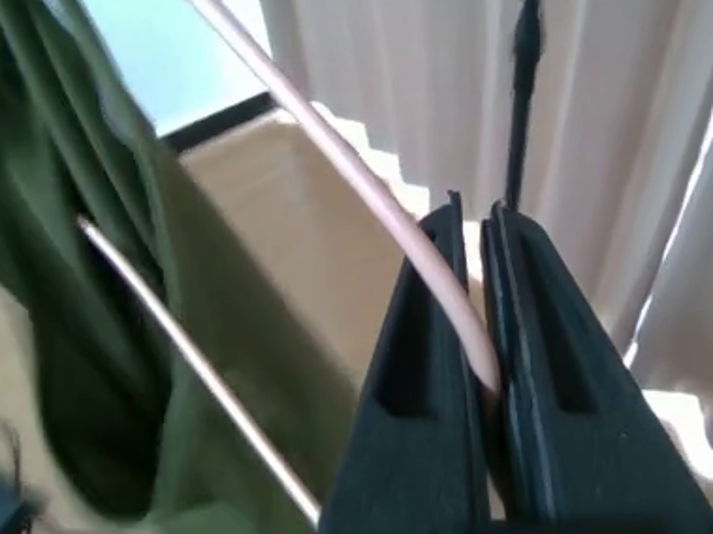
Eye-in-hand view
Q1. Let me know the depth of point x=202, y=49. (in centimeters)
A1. That's 185.3 centimeters.

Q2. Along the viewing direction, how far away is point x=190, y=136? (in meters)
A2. It's about 1.868 meters away.

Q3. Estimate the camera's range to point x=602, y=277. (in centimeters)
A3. That's 109.2 centimeters.

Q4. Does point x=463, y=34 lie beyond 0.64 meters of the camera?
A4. yep

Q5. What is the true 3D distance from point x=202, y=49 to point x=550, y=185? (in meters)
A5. They're about 1.229 meters apart.

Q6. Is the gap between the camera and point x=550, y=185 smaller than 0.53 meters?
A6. nope

